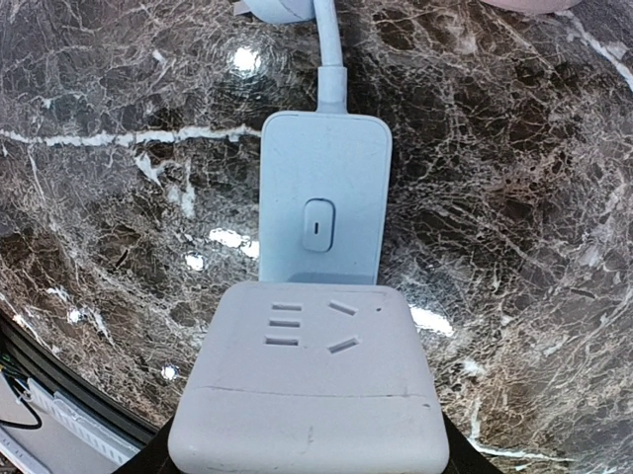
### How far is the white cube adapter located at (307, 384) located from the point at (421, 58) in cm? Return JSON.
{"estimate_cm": 12.0}

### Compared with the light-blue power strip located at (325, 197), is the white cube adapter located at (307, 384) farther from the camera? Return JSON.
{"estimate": false}

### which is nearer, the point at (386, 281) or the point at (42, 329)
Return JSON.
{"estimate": "point at (386, 281)"}

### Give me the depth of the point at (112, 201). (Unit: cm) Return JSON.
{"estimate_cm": 16.6}

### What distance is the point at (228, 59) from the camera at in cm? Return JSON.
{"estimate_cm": 13.0}

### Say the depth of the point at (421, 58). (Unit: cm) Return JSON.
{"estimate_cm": 11.4}

